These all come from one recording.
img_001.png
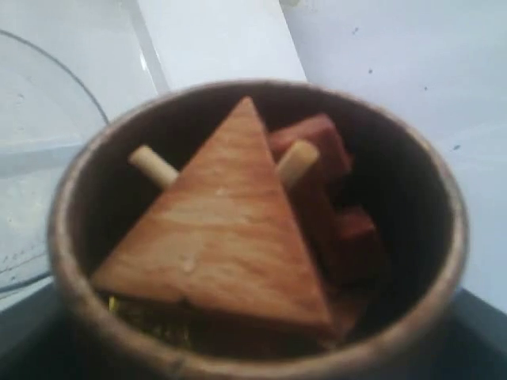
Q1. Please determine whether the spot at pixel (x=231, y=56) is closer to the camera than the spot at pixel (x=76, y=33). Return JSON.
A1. {"value": false}

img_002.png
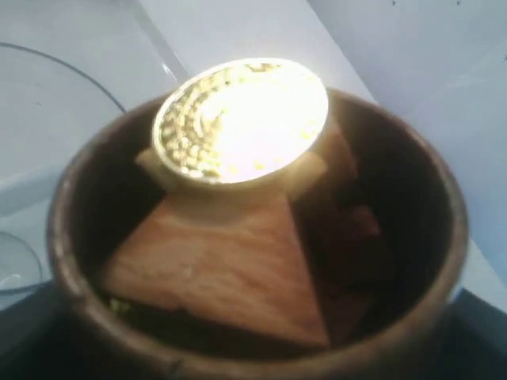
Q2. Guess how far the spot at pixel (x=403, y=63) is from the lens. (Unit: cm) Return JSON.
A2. {"value_cm": 62}

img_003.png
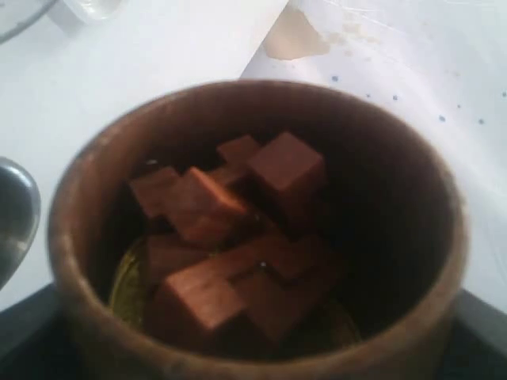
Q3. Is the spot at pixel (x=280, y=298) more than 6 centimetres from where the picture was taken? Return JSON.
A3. {"value": true}

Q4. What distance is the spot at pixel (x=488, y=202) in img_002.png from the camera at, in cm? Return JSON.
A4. {"value_cm": 58}

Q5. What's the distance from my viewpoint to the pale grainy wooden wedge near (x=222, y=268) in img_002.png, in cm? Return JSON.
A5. {"value_cm": 7}

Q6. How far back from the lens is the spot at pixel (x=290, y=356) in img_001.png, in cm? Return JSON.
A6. {"value_cm": 6}

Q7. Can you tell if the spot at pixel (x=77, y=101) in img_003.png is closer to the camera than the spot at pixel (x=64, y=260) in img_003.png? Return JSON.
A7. {"value": false}

